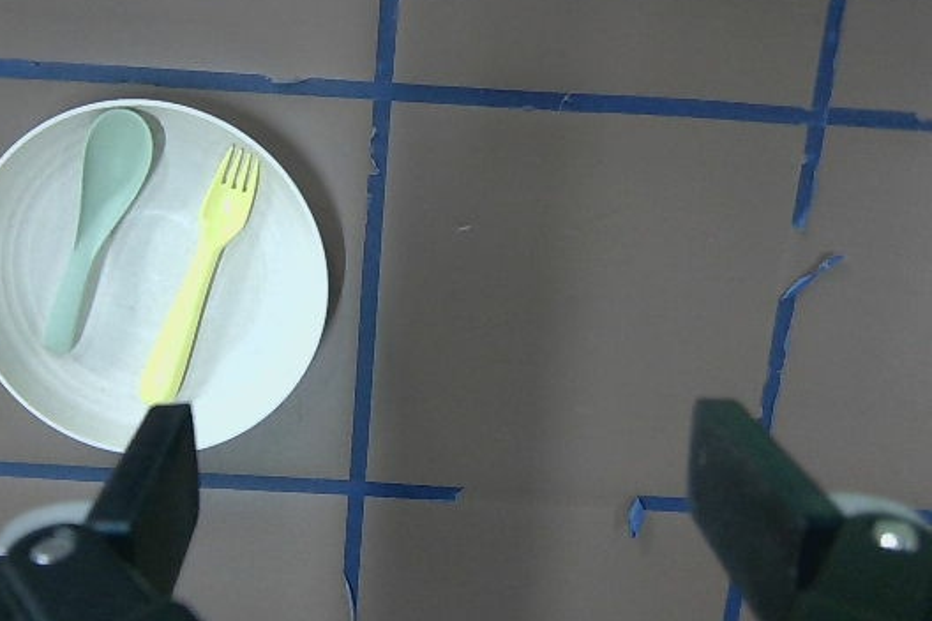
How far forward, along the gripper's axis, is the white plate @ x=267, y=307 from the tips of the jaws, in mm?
304 mm.
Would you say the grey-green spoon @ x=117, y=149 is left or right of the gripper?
Left.
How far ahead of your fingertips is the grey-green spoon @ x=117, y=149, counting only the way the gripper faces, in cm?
29.2 cm.
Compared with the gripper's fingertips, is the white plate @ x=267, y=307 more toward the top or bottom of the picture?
Top.
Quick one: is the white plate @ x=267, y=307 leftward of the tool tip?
Yes.
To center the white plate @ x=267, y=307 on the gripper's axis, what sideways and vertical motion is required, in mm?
84 mm left; 73 mm down.
